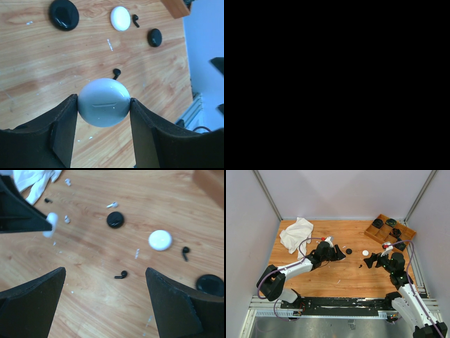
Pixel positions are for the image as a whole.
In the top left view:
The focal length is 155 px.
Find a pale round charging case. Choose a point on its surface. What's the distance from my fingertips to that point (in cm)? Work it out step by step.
Where the fingertips would meet: at (103, 100), depth ≈ 14.9 cm
Pale round charging case: at (103, 107), depth ≈ 13.0 cm
Forward = object depth - fingertip depth = 13.0 - 14.9 = -1.9 cm
Right of the fingertips ≈ 0.0 cm
Down from the fingertips ≈ 0.3 cm
Total distance = sqrt(forward^2 + right^2 + down^2) = sqrt((-1.9)^2 + 0.0^2 + 0.3^2) = 1.9 cm
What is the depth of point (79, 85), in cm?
27.3
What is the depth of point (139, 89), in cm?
38.4
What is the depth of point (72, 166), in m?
0.265
